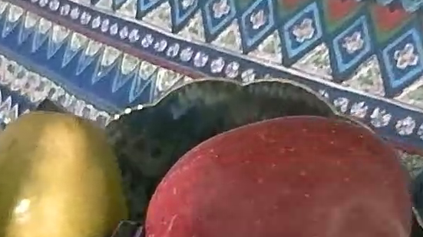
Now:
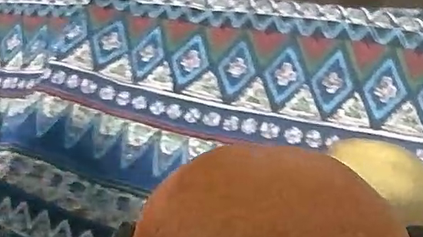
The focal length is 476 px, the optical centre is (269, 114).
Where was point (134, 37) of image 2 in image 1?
out of view
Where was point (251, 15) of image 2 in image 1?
out of view
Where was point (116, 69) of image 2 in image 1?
out of view
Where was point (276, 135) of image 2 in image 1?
out of view
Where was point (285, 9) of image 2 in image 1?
out of view
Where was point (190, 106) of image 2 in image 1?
out of view
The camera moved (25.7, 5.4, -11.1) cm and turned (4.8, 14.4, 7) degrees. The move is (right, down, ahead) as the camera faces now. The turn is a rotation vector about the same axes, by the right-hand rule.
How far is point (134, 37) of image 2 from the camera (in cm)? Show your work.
Match in image 1: out of view, so can't triangulate
Depth ≈ 36.3 cm
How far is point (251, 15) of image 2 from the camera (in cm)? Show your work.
Match in image 1: out of view, so can't triangulate
Depth ≈ 34.4 cm
